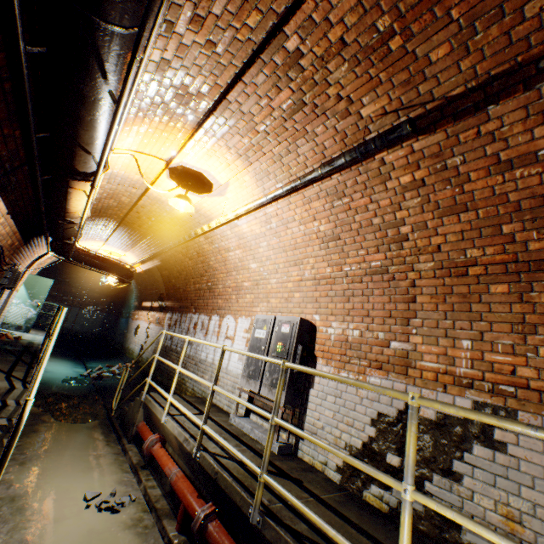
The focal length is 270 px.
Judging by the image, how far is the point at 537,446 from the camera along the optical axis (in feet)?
7.16

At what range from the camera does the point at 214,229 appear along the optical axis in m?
6.14

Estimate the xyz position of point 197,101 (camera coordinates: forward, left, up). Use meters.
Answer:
(3.14, 0.86, 1.97)

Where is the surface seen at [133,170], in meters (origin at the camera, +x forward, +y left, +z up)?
(4.77, 2.43, 1.78)

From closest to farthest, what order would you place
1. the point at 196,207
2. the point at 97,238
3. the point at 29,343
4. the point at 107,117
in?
the point at 107,117, the point at 196,207, the point at 29,343, the point at 97,238

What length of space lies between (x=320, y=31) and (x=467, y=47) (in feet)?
3.68

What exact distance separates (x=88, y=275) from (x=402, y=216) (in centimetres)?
1925

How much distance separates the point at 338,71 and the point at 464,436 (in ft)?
11.6

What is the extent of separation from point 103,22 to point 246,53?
1599 mm

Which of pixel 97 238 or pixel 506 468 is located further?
pixel 97 238

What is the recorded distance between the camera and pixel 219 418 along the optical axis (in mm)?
4820

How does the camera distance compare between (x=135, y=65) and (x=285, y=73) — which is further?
(x=285, y=73)

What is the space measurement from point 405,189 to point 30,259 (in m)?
10.8

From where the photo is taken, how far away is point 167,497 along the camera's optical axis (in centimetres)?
368

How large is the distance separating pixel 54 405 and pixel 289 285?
6141 mm

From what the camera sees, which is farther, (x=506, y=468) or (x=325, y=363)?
(x=325, y=363)

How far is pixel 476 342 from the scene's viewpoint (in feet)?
8.80

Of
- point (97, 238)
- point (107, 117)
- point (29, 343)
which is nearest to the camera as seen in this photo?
point (107, 117)

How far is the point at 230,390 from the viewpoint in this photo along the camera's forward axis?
5582mm

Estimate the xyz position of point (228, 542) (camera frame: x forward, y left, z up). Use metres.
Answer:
(2.56, 0.41, -2.54)

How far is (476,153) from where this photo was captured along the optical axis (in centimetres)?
249

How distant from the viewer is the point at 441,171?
2740 millimetres

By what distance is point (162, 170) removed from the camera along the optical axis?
475 centimetres
